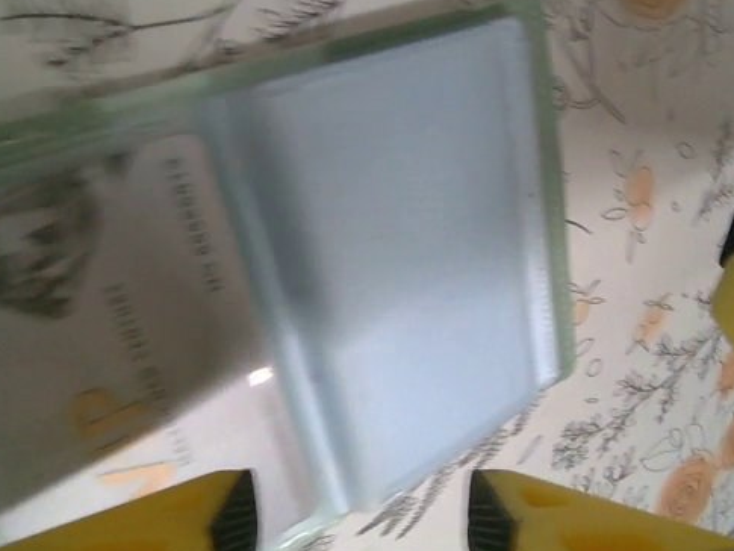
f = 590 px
How far away from the viewer does the portrait located at (23, 242) sit, in centimeters?
9.0 cm
Is pixel (692, 330) less than 53 cm out from the lens? Reply YES or NO.
YES
Give the 3D distance separating the portrait located at (23, 242) and the bluish-grey panel located at (392, 235). Measure in centimeters.
7.0 cm
i need the depth for the bluish-grey panel located at (392, 235)
Measure in centimeters.
12.7 cm
Which would the camera see as farther away: pixel (374, 404) or pixel (625, 258)?
pixel (625, 258)
